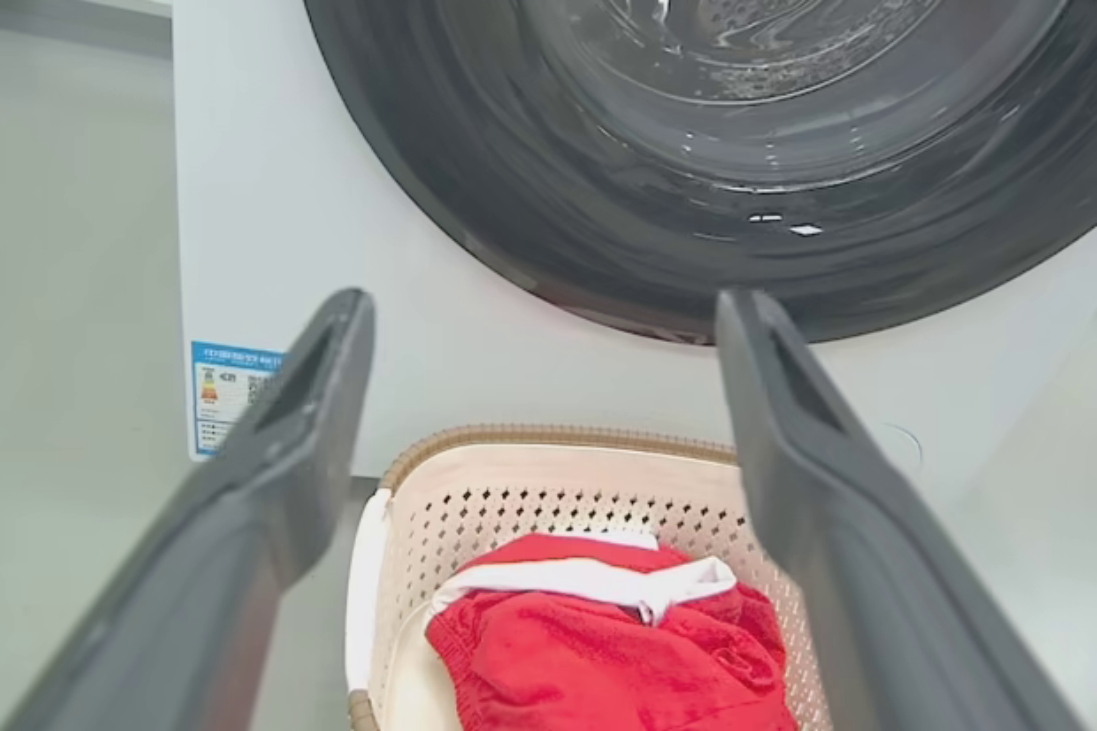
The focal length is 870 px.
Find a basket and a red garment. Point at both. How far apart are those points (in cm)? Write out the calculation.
Basket: at (487, 485), depth ≈ 57.7 cm
Red garment: at (629, 724), depth ≈ 48.9 cm
Offset in the image plane ≈ 14.5 cm
Depth offset = 57.7 − 48.9 = 8.8 cm
Total distance = √(offset in the image plane² + depth offset²) = √(14.5² + 8.8²) = 17.0 cm
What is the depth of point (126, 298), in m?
0.84
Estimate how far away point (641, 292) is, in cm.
52.0
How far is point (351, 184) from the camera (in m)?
0.52
